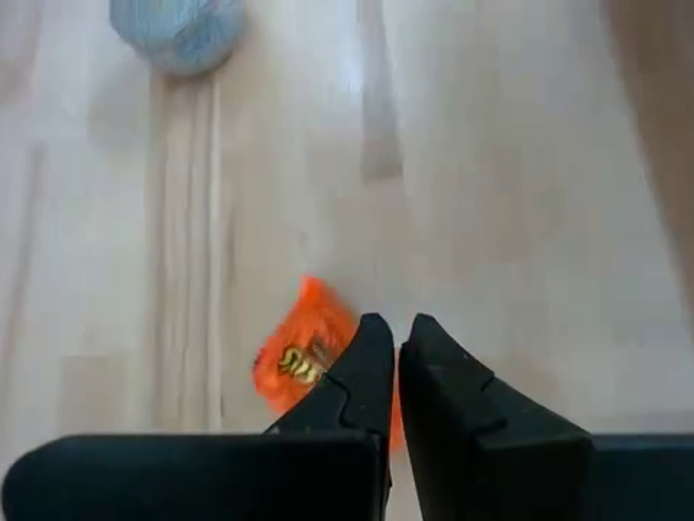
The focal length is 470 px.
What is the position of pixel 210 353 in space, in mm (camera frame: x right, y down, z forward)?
(-62, 42, 215)

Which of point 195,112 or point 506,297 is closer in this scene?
point 506,297

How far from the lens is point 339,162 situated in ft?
0.714

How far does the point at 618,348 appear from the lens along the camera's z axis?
16.2 centimetres

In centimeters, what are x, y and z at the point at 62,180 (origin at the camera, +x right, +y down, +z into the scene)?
(-16.6, -4.7, 27.6)

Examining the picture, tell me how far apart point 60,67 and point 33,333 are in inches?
6.77

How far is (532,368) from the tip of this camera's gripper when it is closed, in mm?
84

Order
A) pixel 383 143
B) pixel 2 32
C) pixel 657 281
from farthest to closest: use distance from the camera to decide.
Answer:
pixel 2 32
pixel 383 143
pixel 657 281

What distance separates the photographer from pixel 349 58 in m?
0.231

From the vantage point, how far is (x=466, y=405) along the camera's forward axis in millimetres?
65

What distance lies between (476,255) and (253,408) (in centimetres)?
11.3

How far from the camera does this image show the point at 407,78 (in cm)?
21.7

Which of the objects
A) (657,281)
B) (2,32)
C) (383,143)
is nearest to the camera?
(657,281)

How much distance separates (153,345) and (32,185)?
141 millimetres

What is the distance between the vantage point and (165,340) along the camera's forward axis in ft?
0.736

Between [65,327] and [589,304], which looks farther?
[65,327]

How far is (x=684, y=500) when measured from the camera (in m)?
0.036

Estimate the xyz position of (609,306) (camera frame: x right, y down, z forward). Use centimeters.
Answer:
(9.4, 1.6, 16.6)

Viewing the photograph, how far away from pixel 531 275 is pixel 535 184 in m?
0.037

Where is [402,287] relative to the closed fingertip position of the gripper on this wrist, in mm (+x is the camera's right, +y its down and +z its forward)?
(10, -8, 84)

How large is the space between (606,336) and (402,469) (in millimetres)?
89

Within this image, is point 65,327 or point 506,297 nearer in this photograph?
point 506,297

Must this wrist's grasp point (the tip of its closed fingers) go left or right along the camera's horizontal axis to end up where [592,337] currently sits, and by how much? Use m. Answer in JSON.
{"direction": "right", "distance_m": 0.075}

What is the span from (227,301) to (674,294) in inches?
7.05

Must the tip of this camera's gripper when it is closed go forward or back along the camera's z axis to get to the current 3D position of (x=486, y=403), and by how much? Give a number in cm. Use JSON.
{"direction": "back", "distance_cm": 4.4}

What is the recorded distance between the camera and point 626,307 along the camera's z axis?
0.164 m

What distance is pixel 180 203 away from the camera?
0.795 feet
